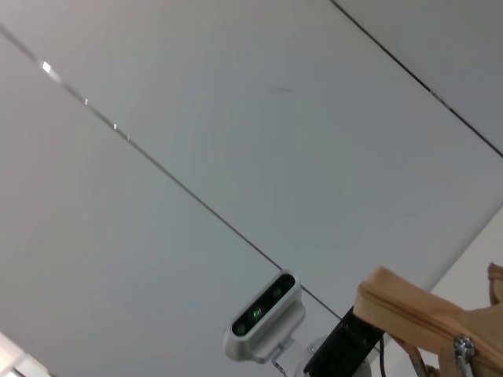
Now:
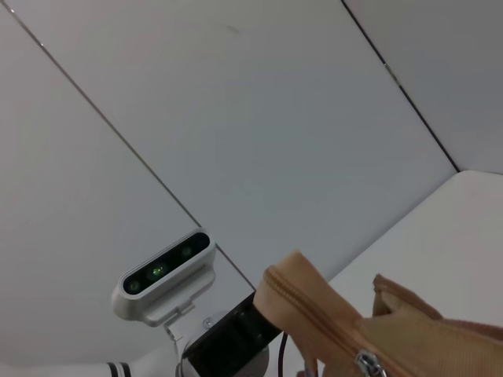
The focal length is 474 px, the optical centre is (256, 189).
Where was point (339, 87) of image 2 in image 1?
[386, 116]
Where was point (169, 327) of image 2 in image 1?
[276, 361]
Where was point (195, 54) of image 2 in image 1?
[249, 119]
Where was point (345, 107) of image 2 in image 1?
[395, 133]
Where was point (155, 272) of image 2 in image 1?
[255, 315]
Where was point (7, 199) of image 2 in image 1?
[116, 278]
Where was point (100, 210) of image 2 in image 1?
[194, 272]
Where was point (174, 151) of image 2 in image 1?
[247, 207]
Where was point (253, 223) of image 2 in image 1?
[332, 258]
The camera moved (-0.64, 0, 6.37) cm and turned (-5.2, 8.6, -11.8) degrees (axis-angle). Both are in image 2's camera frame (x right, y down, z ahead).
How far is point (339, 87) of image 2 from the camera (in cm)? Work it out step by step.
In image 1: (386, 116)
Lens distortion: small
Without the rotation = (386, 116) rotated by (5.2, -8.6, 11.8) degrees = (330, 95)
Shift in x = 330 − 339 = -9 px, too small to triangulate
Depth ≈ 76.8 cm
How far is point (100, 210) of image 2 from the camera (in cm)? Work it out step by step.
In image 1: (194, 272)
Lens distortion: small
Without the rotation = (194, 272) rotated by (5.2, -8.6, 11.8) degrees = (109, 208)
Shift in x = 109 − 100 = 9 px, too small to triangulate
Depth ≈ 72.6 cm
